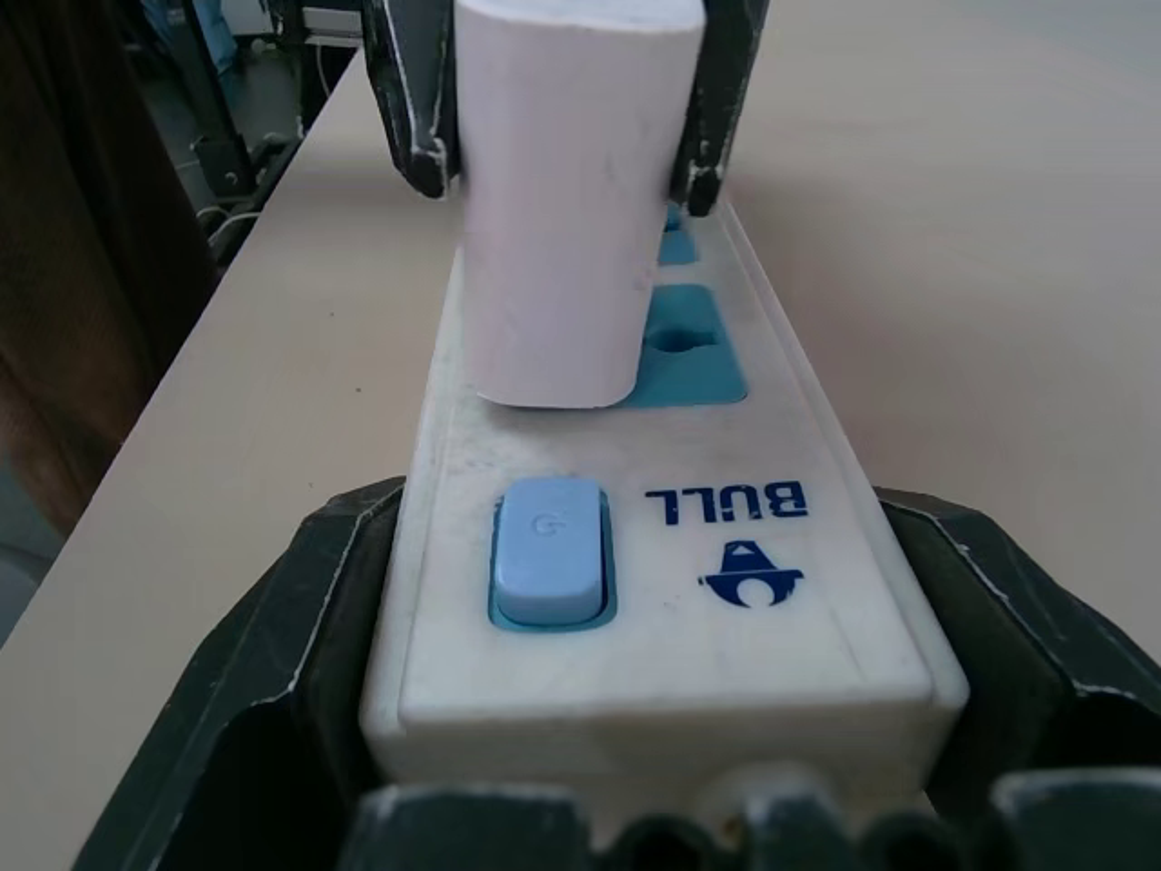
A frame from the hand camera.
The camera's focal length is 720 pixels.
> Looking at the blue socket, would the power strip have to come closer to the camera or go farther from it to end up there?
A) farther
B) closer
A
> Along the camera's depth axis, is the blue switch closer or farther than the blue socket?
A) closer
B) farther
A
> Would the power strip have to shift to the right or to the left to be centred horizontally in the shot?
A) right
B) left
B
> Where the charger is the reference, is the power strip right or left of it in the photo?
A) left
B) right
B
